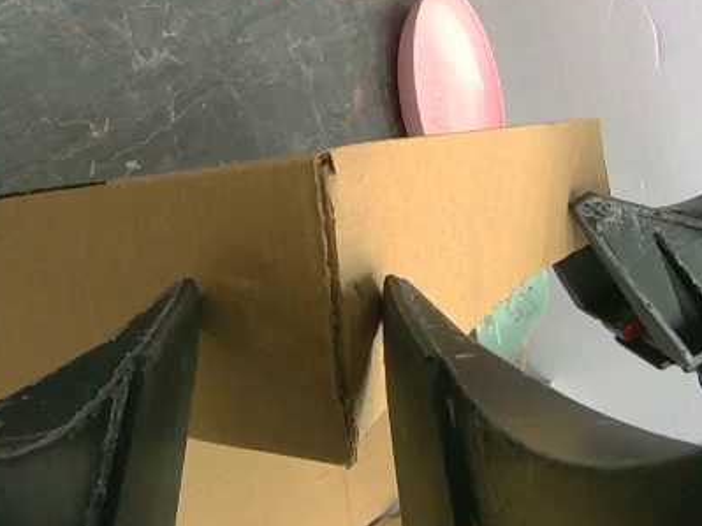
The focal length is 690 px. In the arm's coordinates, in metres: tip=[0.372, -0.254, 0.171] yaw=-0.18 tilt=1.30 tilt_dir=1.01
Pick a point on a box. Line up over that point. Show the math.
Box: at (2, 289)
Where the gripper would land: (289, 290)
Error right in the image: about -0.009 m
Error up in the image: about 0.006 m
Image right, in the arm's axes = (cos(yaw), sin(yaw)) = (cos(-0.18), sin(-0.18)) = (0.984, -0.179)
Image up, in the arm's axes = (-sin(yaw), cos(yaw)) = (0.179, 0.984)
Move = error right * image right + error up * image up = -0.009 * (0.984, -0.179) + 0.006 * (0.179, 0.984) = (-0.008, 0.008) m
Target = tip + move = (0.372, -0.254) + (-0.008, 0.008) = (0.364, -0.246) m
Length of the move = sqrt((-0.008)^2 + 0.008^2) = 0.011 m
Lined up already (within 0.02 m)? 0.011 < 0.02, so yes
